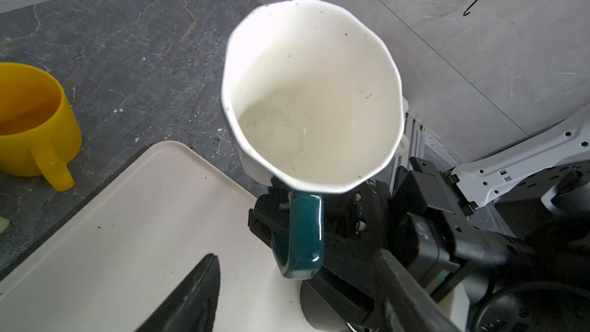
Q1. Tell me which way, left or right, the TCP should go for the yellow mug at [40, 132].
A1. Left

Q2. The gripper tips — how far from the teal mug at [314, 75]?
A2. 0.099 meters

Q3. Is the beige plastic tray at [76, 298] inside 0.43 meters of the manipulator's finger tips? Write 1 for yes and 0 for no.
A3. 1

Q4. What advance is still needed to bring the fingertips level with the yellow mug at [40, 132]?
A4. 0.145 meters

